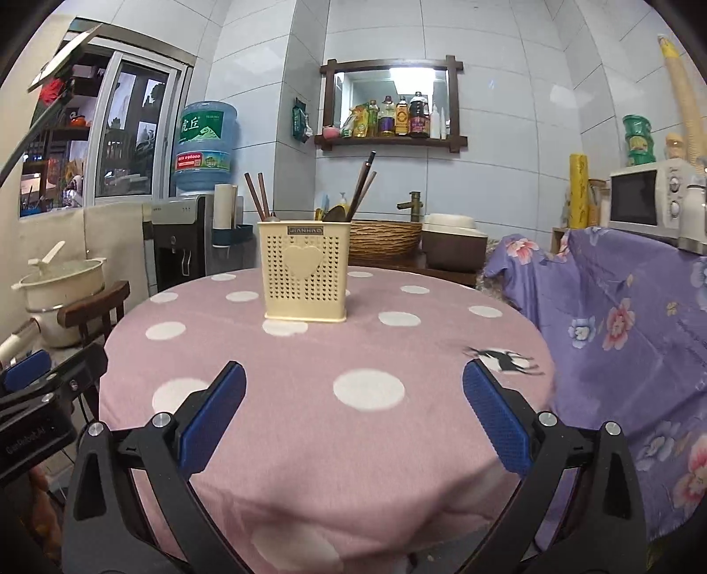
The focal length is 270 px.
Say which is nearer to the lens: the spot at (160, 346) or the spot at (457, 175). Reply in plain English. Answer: In the comparison between the spot at (160, 346) and the spot at (457, 175), the closer to the camera is the spot at (160, 346).
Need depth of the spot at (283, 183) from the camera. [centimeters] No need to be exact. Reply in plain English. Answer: The spot at (283, 183) is at a depth of 109 cm.
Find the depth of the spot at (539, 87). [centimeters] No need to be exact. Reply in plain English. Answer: The distance between the lens and the spot at (539, 87) is 90 cm.
